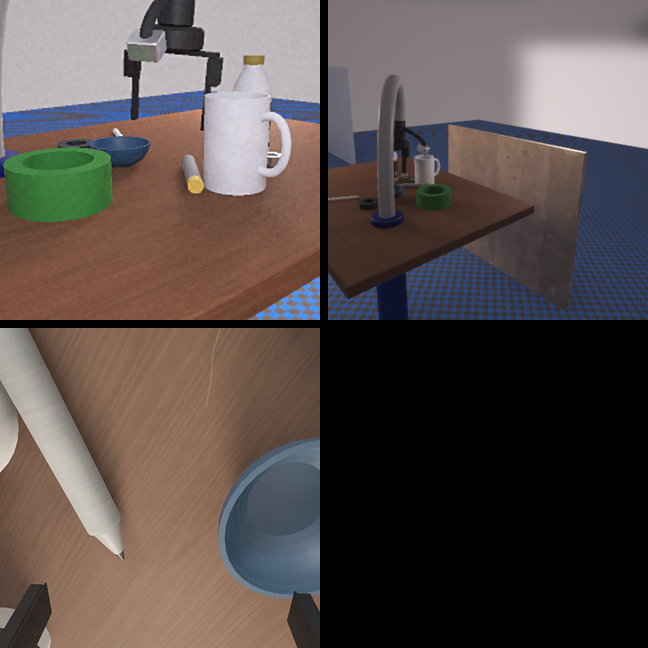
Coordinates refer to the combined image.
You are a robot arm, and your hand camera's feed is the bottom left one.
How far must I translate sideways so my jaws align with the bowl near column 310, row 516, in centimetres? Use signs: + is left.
-7.6
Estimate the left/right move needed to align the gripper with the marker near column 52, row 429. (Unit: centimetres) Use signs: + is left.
4.8
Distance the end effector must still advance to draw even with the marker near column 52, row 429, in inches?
1.3
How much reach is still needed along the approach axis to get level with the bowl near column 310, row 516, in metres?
0.062
